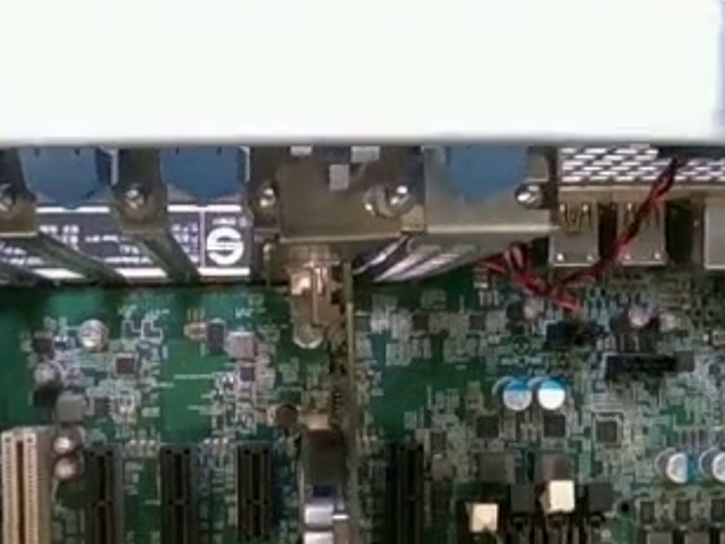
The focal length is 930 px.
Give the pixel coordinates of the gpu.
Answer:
[321, 514]

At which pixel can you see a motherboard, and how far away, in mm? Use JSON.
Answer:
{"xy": [130, 396], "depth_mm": 246}

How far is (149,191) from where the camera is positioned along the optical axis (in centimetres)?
14.1

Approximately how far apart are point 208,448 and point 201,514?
0.060ft

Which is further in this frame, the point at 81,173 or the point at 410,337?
the point at 410,337

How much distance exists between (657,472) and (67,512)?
163 millimetres

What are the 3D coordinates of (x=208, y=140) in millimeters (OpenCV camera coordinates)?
(-17, -14, 103)

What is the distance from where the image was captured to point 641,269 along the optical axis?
0.858 feet

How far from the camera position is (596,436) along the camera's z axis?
259mm

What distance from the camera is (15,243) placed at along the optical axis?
0.499 feet

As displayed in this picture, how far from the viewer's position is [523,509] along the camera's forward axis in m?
0.239

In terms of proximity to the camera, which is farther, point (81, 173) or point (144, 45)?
point (81, 173)

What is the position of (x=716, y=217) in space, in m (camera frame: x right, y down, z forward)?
(0.086, -0.013, 0.239)

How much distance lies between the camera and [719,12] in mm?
111

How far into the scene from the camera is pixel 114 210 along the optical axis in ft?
0.468

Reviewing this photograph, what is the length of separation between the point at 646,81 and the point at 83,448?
18.1 cm

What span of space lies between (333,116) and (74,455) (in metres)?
0.164

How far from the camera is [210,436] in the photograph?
0.247m

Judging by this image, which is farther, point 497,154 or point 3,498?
point 3,498
